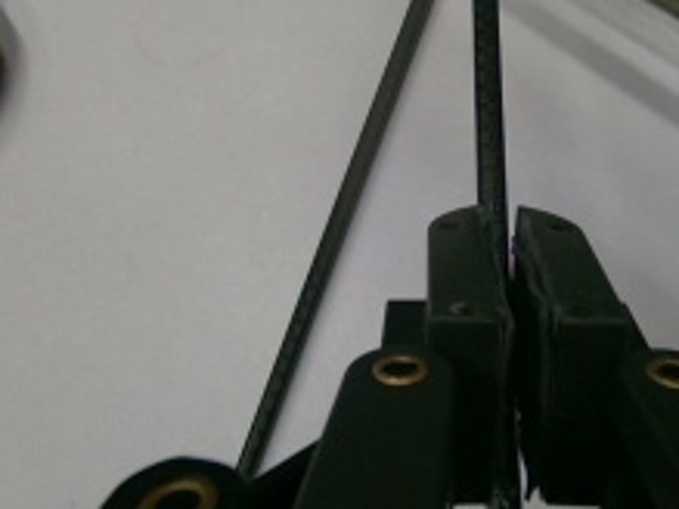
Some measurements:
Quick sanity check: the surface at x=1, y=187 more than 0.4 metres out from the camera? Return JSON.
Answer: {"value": false}
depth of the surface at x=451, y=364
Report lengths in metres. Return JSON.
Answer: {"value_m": 0.070}
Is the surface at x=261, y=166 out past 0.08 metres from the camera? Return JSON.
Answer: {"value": true}
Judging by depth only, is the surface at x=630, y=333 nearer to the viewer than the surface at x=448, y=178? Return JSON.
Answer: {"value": true}
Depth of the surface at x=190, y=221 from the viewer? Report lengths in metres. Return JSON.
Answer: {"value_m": 0.207}
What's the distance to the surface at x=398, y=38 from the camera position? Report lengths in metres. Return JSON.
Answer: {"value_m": 0.212}
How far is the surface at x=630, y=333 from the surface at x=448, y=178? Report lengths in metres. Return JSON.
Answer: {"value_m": 0.123}
